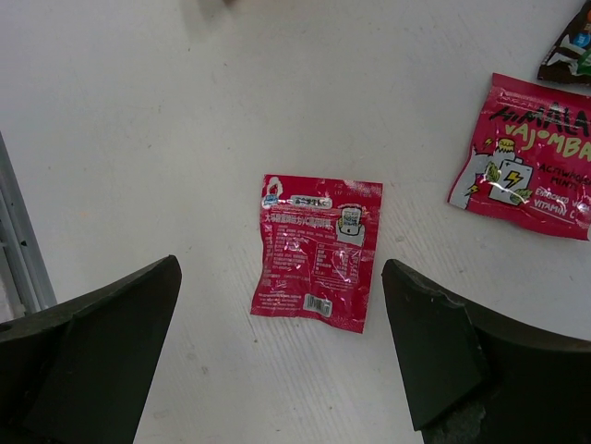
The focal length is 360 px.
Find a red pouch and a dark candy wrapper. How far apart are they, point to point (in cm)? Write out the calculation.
Red pouch: at (319, 222), depth ≈ 27.0 cm
Dark candy wrapper: at (567, 62), depth ≈ 23.8 cm
Offset in the image plane ≈ 19.5 cm
Depth offset = 27.0 − 23.8 = 3.2 cm
Straight-line distance = √(offset in the image plane² + depth offset²) = √(19.5² + 3.2²) = 19.8 cm
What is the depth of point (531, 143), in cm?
24.0
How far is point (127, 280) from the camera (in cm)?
11.5
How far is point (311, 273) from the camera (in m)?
0.264
